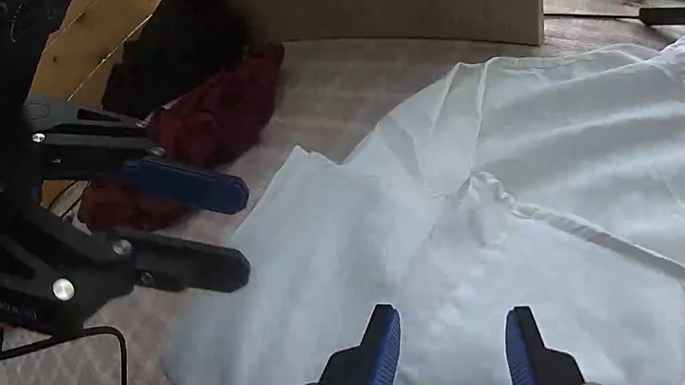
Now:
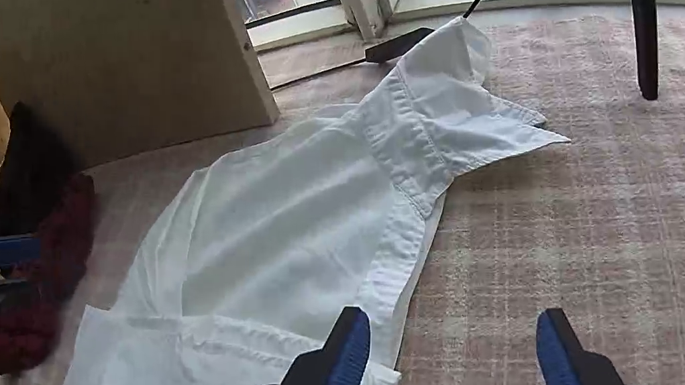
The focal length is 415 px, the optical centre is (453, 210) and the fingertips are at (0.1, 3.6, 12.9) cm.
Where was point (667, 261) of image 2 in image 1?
out of view
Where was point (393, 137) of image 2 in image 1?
out of view
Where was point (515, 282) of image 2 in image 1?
out of view
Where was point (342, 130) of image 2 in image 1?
[663, 69]
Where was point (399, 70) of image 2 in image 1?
out of view
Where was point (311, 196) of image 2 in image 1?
[630, 119]
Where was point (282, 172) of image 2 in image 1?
[581, 88]
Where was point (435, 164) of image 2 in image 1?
out of view
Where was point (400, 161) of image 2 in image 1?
out of view
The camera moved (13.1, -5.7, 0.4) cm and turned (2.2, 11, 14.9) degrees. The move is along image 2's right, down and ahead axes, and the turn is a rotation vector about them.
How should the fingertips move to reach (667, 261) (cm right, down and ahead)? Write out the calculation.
Match in image 1: out of view, so can't triangulate
Depth by eye ≈ 20.0 cm
Right of the camera ≈ 11.5 cm
Down from the camera ≈ 2.8 cm
From the fingertips = (right, down, depth) - fingertips = (11.5, 2.8, 20.0) - (0.1, 3.6, 12.9) = (11.4, -0.8, 7.1) cm
Would the fingertips close on that exact spot? no
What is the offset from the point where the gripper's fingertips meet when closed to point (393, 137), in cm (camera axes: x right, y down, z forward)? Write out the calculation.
Match in image 1: out of view, so can't triangulate
Depth by eye ≈ 26.1 cm
Right of the camera = (x - centre x) * depth / focal length = (393 - 453) * 26.1 / 415 = -3.8 cm
Down from the camera = (y - centre y) * depth / focal length = (137 - 210) * 26.1 / 415 = -4.6 cm
From the fingertips = (right, down, depth) - fingertips = (-3.8, -4.6, 26.1) - (0.1, 3.6, 12.9) = (-3.9, -8.2, 13.2) cm
Would the fingertips close on that exact spot? no
